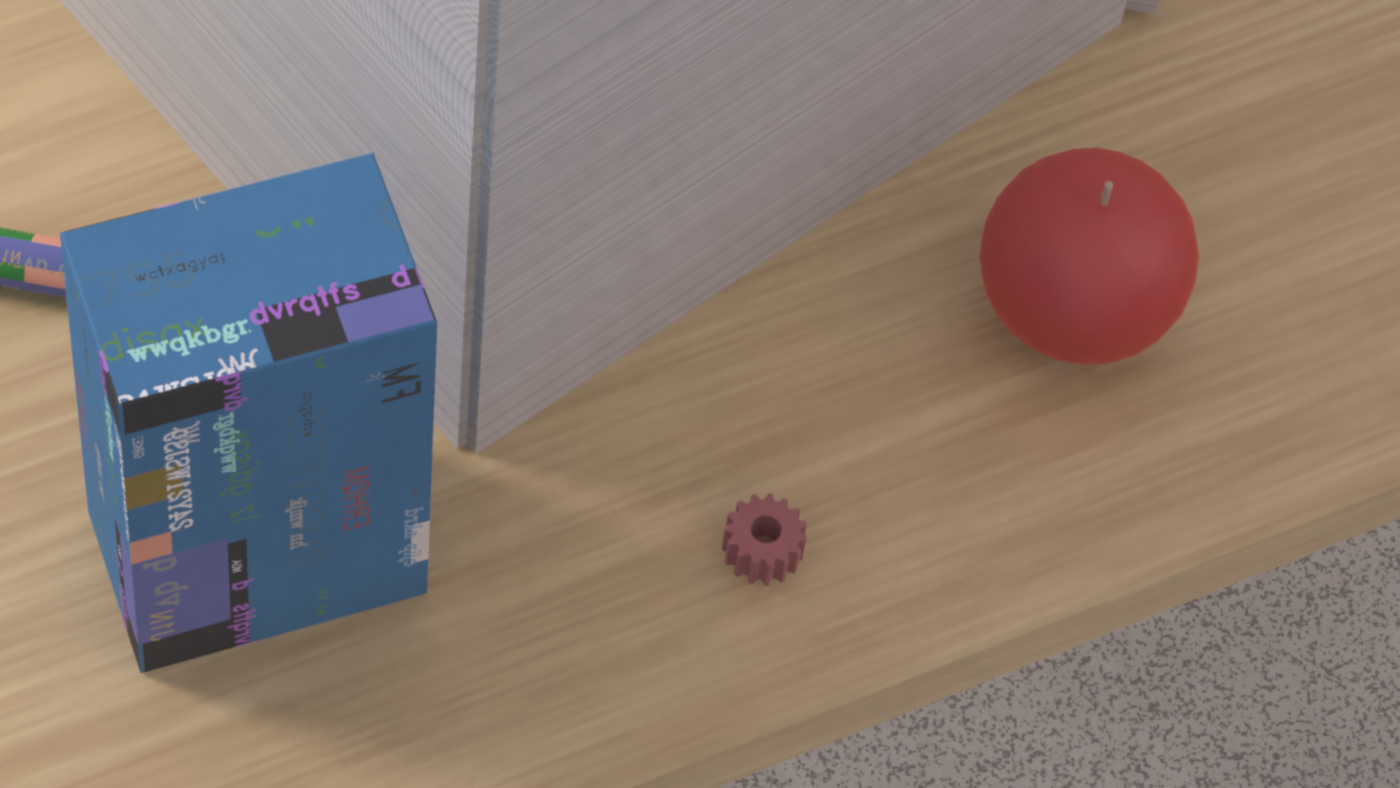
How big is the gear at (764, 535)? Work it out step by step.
Real size ≈ 2.7 cm
Endpoints: (756, 579), (772, 496)
Size in pixels = sqrt((772 - 756)^2 + (579 - 496)^2) = 85 px
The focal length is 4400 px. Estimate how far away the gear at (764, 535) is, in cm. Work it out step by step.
Depth = focal length * real size / size in pixels = 4400 * 2.7 / 85 = 139.8 cm
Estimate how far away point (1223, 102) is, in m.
1.47
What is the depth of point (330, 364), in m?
1.21
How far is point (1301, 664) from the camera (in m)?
2.11
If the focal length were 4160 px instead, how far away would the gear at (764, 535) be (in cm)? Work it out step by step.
Depth = focal length * real size / size in pixels = 4160 * 2.7 / 85 = 132.1 cm
